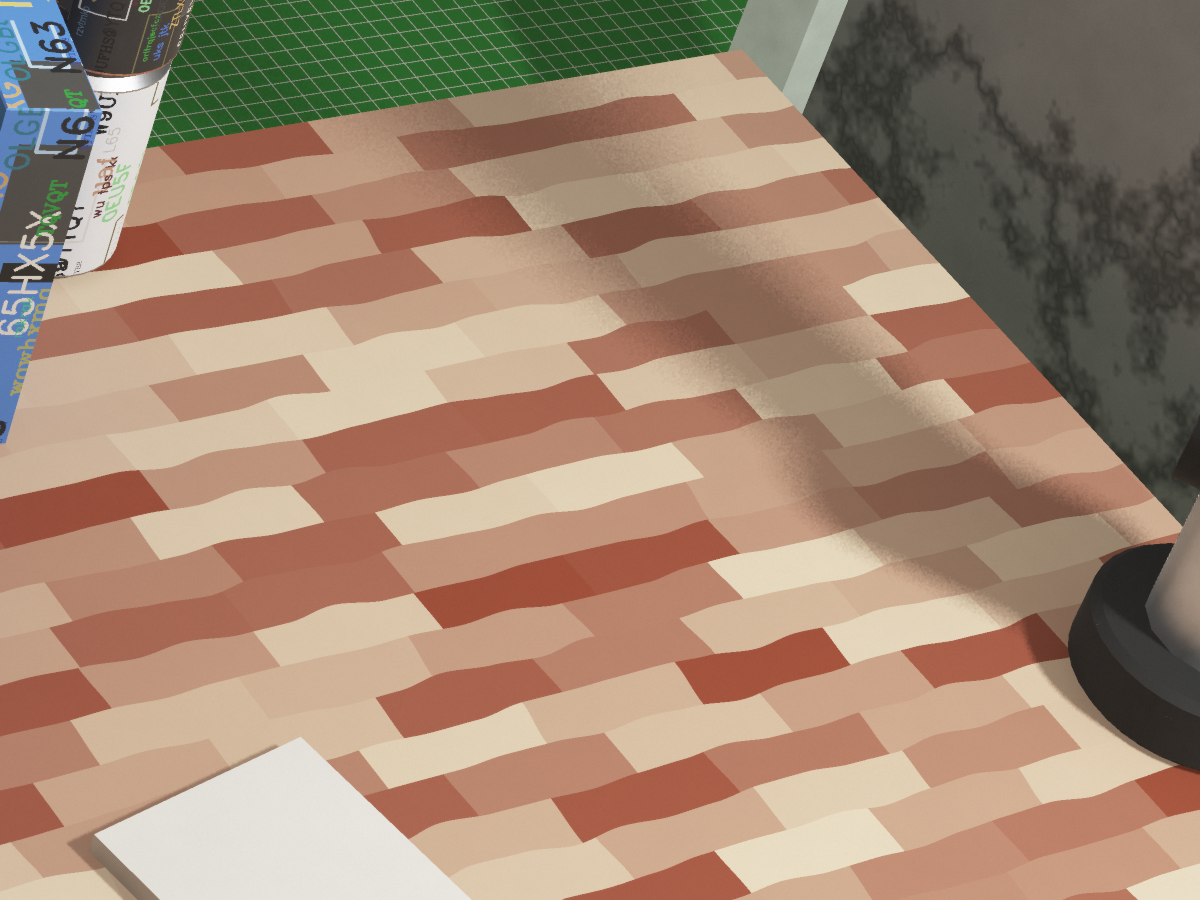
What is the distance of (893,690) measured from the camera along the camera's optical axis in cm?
207.7

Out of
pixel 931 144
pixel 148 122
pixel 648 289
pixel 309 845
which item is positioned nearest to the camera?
pixel 309 845

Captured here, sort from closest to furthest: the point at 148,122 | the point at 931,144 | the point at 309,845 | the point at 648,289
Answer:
the point at 309,845, the point at 148,122, the point at 648,289, the point at 931,144

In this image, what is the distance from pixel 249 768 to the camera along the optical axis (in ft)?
6.27

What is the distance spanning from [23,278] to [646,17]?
179.2 centimetres

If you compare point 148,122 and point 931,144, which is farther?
point 931,144

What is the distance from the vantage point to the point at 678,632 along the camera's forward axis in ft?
6.77

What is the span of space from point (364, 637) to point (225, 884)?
0.17m

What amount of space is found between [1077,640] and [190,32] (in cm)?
154.5

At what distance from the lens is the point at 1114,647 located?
2090 mm

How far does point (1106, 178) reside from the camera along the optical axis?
233.3cm

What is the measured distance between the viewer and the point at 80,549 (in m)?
1.99

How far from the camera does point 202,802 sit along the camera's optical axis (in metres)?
1.89

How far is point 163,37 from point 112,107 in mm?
38

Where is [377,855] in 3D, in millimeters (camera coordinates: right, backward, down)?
(-86, -1895, 157)

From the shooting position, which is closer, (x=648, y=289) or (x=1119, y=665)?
(x=1119, y=665)

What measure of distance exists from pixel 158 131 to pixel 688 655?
1448 millimetres

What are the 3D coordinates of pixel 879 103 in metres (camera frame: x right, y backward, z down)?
(0.140, -2.454, -0.173)

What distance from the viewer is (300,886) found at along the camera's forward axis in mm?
1870

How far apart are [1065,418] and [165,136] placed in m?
1.29

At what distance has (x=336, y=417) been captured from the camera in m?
2.10

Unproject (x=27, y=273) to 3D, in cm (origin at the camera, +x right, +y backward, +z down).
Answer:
(-22.9, -196.6, -7.1)

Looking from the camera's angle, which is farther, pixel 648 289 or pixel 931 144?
pixel 931 144
